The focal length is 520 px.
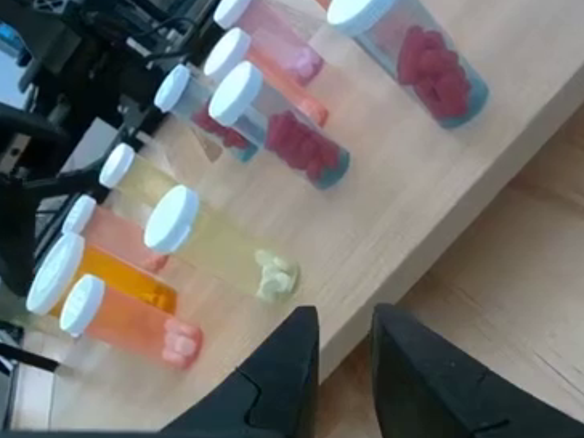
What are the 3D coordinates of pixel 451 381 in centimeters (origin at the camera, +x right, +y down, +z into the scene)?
(2.2, 2.2, 6.8)

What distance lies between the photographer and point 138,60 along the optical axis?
2.181 ft

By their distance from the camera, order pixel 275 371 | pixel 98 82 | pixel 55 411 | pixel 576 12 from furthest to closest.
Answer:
pixel 98 82 → pixel 55 411 → pixel 576 12 → pixel 275 371

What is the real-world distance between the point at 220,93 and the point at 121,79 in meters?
0.503

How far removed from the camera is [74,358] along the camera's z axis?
1.303 ft

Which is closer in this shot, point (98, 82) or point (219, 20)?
point (219, 20)

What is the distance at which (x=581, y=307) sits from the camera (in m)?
0.171

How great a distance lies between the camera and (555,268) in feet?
0.606

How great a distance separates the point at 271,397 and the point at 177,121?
1.924ft

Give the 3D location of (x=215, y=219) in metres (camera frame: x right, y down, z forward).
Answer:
(-0.031, 0.000, 0.204)

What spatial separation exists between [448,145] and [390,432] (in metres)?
0.139

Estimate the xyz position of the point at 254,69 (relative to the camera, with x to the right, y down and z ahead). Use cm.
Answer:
(-1.5, -6.0, 20.7)

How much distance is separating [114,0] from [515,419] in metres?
1.124

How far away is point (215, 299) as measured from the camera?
0.278 meters

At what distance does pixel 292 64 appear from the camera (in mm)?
301

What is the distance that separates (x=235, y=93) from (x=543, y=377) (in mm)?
154

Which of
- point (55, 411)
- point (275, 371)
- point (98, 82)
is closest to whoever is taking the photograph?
point (275, 371)

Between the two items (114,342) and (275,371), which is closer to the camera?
(275,371)

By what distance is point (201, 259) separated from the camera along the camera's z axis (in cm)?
20.3

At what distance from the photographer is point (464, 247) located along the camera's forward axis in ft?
0.720

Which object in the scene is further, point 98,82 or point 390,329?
point 98,82

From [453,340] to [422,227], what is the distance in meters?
0.051

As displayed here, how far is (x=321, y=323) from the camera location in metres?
0.201
